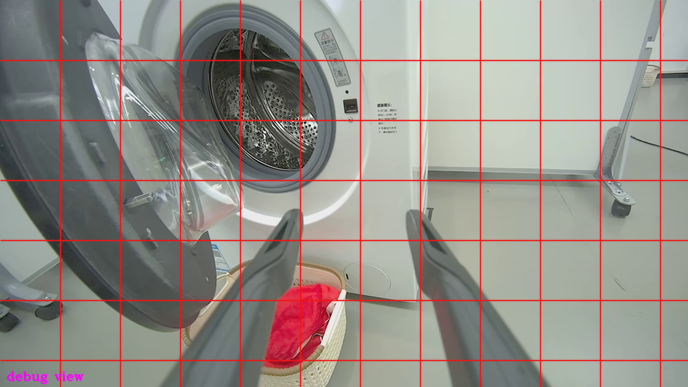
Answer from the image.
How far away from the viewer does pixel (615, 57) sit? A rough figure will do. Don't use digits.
sixty-six centimetres
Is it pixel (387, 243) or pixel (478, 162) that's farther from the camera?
pixel (478, 162)
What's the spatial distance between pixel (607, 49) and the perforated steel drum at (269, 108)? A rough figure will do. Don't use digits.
ninety-six centimetres
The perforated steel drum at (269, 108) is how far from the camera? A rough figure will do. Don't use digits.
eighty-two centimetres
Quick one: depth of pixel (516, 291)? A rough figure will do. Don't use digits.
sixty-one centimetres
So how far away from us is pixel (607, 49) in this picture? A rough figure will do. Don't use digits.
sixty-six centimetres
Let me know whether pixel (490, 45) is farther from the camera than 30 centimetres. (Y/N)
Y
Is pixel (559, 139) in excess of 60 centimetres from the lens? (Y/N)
Y
